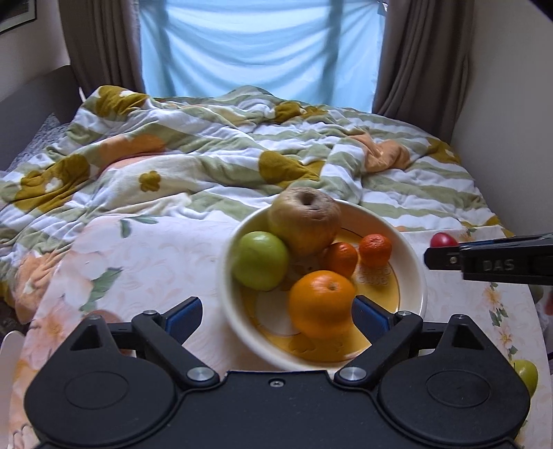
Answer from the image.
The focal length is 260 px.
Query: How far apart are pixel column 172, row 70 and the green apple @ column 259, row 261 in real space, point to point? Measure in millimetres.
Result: Looks like 1472 mm.
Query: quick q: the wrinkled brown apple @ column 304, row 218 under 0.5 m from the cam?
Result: Yes
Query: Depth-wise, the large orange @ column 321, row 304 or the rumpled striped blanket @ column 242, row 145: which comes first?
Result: It looks like the large orange is nearer.
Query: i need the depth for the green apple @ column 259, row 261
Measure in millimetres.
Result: Around 213 mm.
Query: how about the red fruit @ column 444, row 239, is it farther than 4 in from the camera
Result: Yes
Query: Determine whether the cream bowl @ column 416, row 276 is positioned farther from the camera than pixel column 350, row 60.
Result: No
